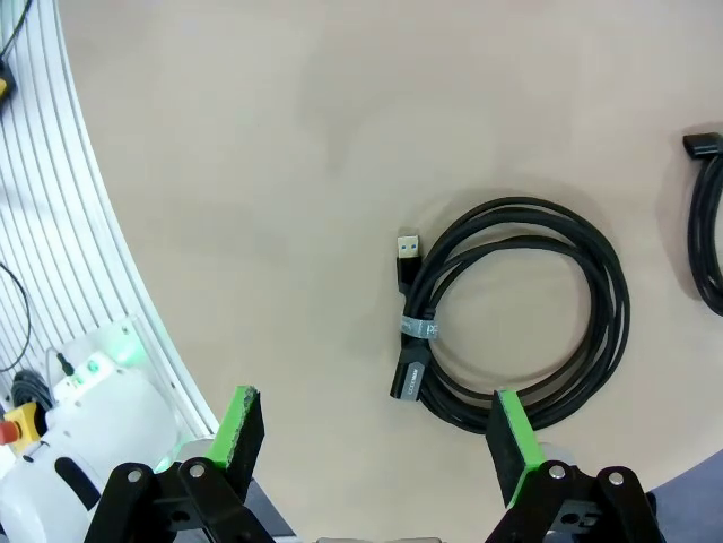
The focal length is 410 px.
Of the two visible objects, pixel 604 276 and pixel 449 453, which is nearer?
pixel 604 276

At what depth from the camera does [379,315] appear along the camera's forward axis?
0.253 meters

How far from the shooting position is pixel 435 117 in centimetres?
21.6

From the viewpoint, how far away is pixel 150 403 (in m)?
0.436

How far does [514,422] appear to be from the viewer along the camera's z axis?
0.108m

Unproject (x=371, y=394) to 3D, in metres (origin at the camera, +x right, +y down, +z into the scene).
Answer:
(0.006, 0.077, 0.271)

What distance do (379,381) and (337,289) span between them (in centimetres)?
7.0

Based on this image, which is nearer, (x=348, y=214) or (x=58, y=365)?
(x=348, y=214)

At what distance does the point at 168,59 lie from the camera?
217 millimetres

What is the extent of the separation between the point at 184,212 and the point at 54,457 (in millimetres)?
293

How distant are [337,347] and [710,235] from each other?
0.857ft

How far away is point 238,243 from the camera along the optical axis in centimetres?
24.8

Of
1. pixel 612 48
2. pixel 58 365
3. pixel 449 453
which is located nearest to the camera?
pixel 612 48

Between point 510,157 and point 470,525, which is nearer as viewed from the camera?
point 510,157

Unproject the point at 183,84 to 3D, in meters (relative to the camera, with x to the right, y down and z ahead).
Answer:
(-0.114, -0.125, 0.221)

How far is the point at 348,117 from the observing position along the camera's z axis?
8.69 inches

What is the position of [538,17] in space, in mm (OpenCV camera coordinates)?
(105, -156, 191)

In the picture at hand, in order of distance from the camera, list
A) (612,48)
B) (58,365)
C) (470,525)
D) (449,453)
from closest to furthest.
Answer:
(612,48) < (449,453) < (470,525) < (58,365)

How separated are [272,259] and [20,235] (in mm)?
463

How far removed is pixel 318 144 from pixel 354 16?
3.19 inches

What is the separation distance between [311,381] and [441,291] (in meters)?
0.110

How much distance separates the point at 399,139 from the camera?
8.74 inches

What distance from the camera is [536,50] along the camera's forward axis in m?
0.198
